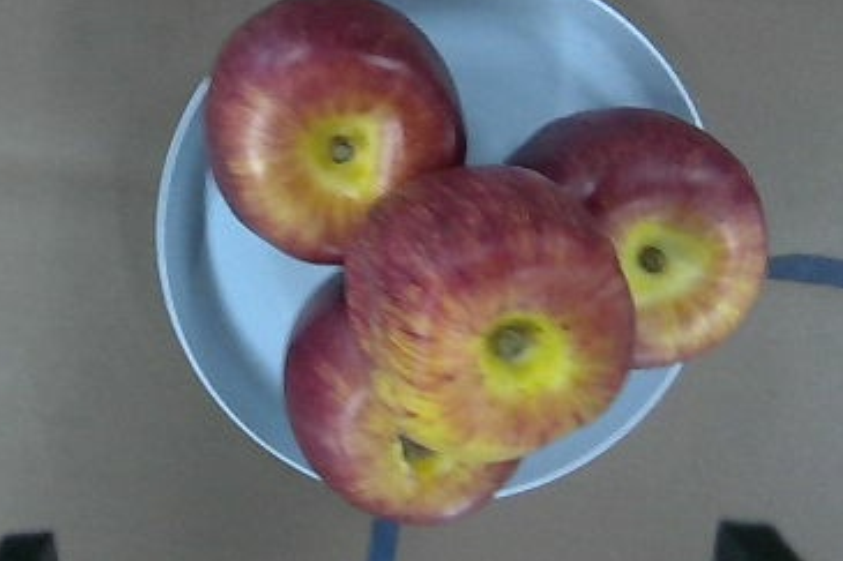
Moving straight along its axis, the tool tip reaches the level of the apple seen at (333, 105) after 12.9 cm.
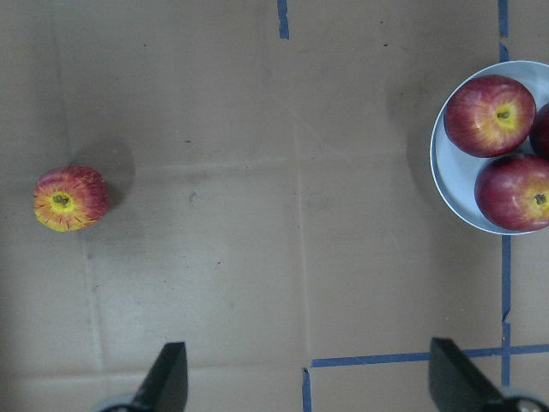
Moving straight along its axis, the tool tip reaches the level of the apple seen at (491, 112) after 22.0 cm.
